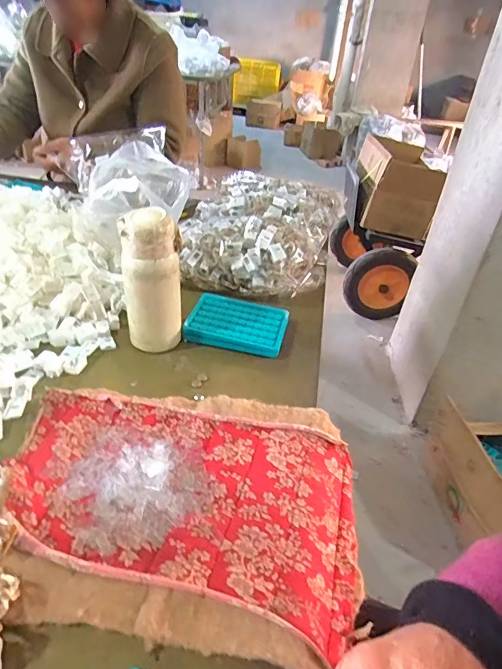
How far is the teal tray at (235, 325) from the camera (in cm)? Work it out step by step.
Edge pixels: (187, 318), (284, 337)
True size ≈ 13.9 cm
Size in the image = √((284 - 187)² + (337 - 318)²) = 99 px
Focal length ≈ 420 px
Distance from the camera = focal length × true size / size in the image = 420 × 13.9 / 99 = 59.0 cm
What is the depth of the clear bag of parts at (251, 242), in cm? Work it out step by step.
Edge pixels: (180, 224), (336, 224)
True size ≈ 28.1 cm
Size in the image = 336 - 180 = 156 px
Distance from the camera = focal length × true size / size in the image = 420 × 28.1 / 156 = 75.7 cm
